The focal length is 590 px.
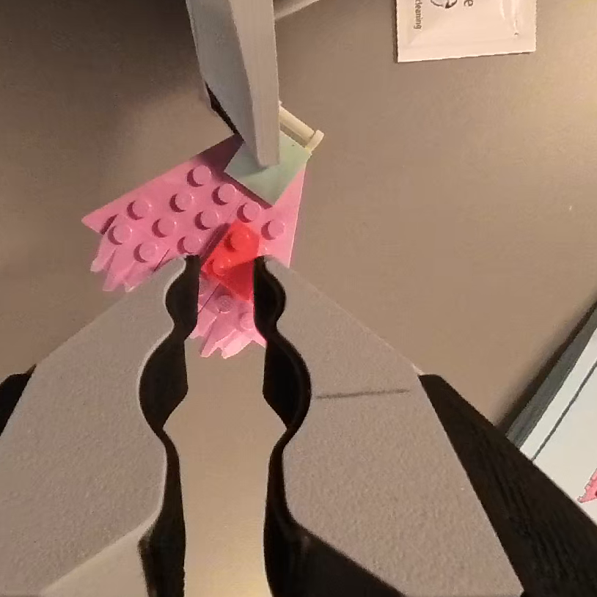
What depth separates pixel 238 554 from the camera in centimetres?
23.8

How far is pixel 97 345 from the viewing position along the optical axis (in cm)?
9.9

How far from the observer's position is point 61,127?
20.8cm

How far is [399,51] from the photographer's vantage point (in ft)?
0.730

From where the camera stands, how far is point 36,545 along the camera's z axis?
0.065m

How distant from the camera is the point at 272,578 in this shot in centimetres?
22.6
